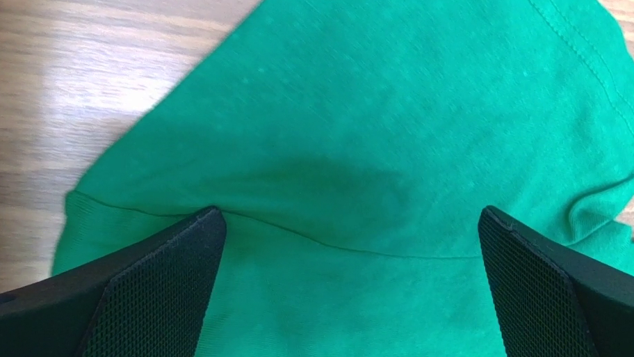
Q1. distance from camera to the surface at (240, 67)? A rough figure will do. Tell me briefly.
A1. The camera is separated from the surface at (240, 67) by 15 centimeters.

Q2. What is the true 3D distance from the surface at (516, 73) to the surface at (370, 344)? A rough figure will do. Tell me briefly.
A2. The surface at (516, 73) and the surface at (370, 344) sit about 12 centimeters from each other.

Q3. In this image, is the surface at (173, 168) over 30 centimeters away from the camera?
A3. no

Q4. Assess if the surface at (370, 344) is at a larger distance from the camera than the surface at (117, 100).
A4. yes

